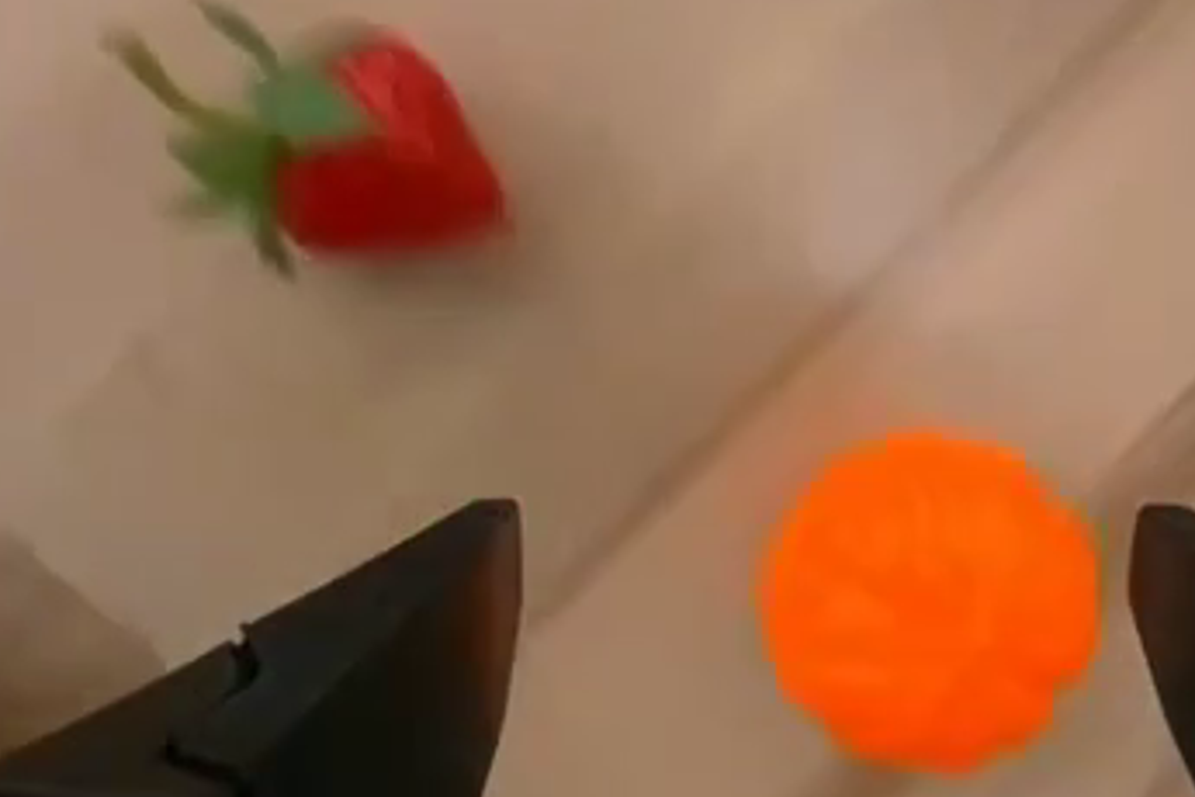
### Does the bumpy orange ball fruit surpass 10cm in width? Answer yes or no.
No

